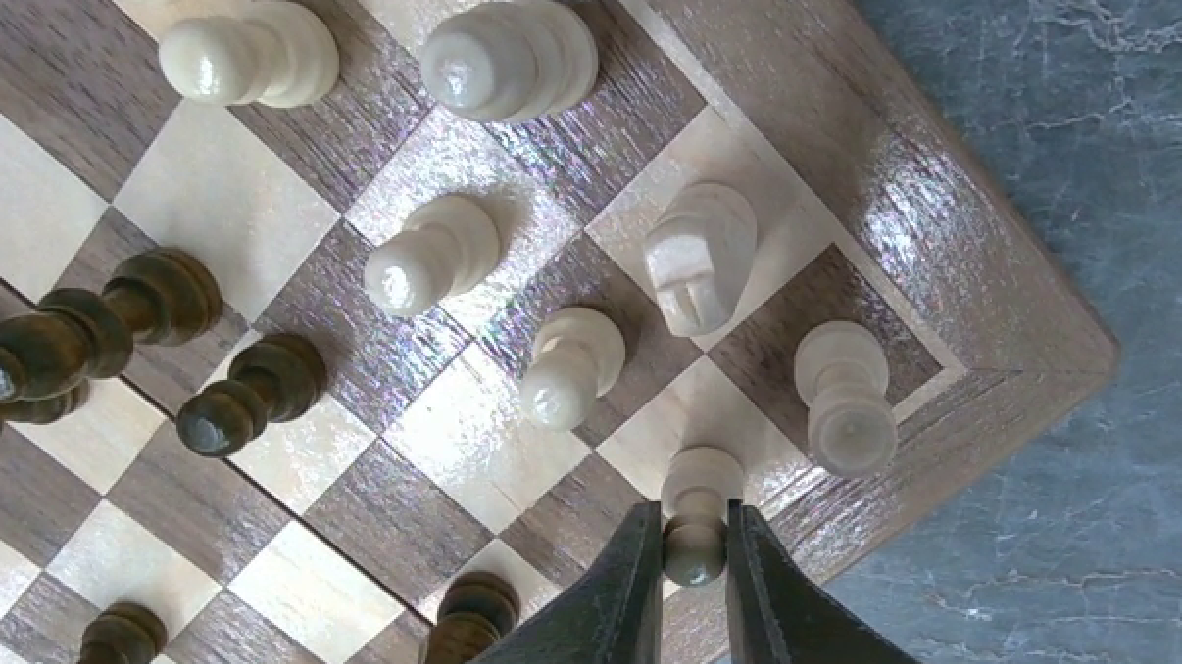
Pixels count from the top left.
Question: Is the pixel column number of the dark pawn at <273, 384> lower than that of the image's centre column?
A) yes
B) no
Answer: A) yes

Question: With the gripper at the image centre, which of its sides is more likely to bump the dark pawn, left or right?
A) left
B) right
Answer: A) left

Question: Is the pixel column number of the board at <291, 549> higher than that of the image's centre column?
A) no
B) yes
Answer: A) no

